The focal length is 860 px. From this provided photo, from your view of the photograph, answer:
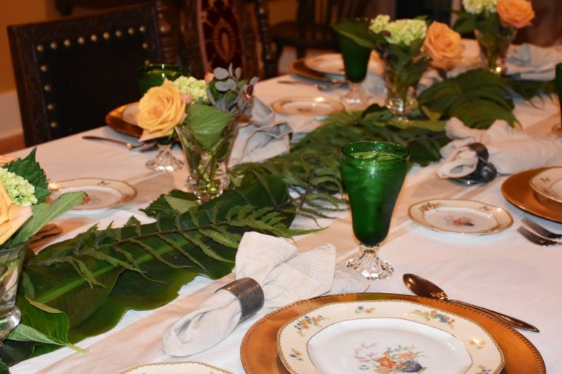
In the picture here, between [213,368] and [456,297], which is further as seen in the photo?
[456,297]

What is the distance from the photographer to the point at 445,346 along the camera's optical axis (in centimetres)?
88

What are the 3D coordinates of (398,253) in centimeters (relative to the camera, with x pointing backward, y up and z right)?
(-116, -9, 16)

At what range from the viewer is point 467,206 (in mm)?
1297

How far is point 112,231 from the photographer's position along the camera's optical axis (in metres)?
1.11

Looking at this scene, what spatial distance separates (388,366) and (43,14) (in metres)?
4.12

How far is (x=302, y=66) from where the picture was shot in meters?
2.22

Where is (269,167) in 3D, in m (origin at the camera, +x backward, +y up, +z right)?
(-1.31, 0.03, -0.02)

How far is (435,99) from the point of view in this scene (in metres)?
1.81

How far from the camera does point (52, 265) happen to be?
104 centimetres

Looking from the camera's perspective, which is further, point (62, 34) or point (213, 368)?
point (62, 34)

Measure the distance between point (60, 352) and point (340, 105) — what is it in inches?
43.2

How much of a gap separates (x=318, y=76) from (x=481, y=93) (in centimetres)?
46

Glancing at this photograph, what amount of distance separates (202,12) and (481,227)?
133 cm

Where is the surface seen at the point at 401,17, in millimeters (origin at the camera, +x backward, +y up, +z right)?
(-5570, 1099, 776)

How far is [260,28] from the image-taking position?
260 cm

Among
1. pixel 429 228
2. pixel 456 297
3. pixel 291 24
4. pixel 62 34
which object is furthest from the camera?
pixel 291 24

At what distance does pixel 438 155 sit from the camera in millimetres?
1531

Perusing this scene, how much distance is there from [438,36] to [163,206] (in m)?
0.76

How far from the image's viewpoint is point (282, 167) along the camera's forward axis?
1.33 metres

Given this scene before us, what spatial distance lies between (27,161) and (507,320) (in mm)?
546

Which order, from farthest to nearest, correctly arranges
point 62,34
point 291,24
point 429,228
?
point 291,24 > point 62,34 > point 429,228

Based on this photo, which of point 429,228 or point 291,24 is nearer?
point 429,228
